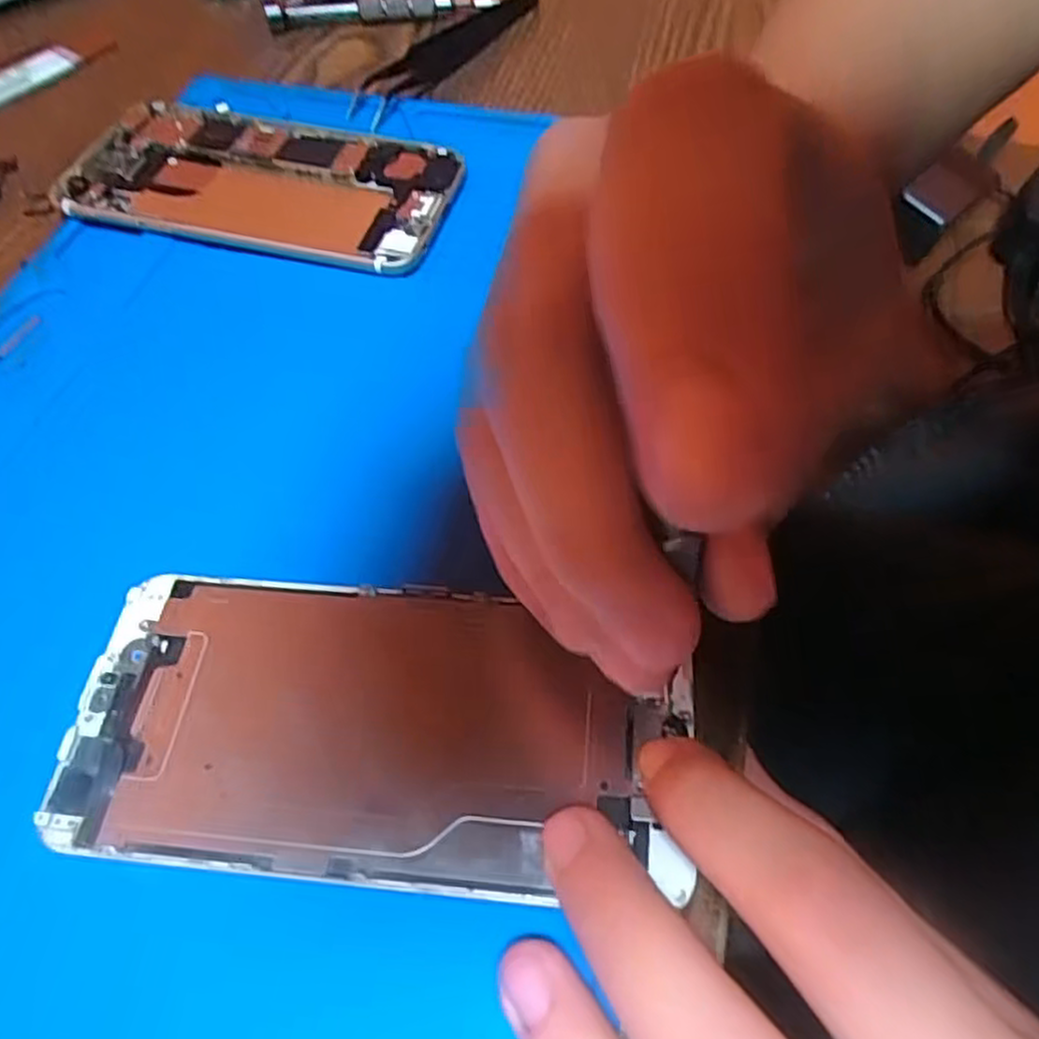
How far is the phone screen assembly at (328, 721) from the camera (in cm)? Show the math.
Opposite edges: (39, 804), (696, 872)
Physical span ≈ 14.4 cm
Span in pixels = √((696 − 39)² + (872 − 804)²) = 661 px
Focal length ≈ 750 px
Depth = focal length × physical span ÷ span in pixels = 750 × 14.4 ÷ 661 = 16.3 cm
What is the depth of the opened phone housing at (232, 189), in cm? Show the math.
Opposite edges: (76, 160), (442, 222)
Physical span ≈ 13.4 cm
Span in pixels = √((442 − 76)² + (222 − 160)²) = 371 px
Depth = focal length × physical span ÷ span in pixels = 750 × 13.4 ÷ 371 = 27.1 cm
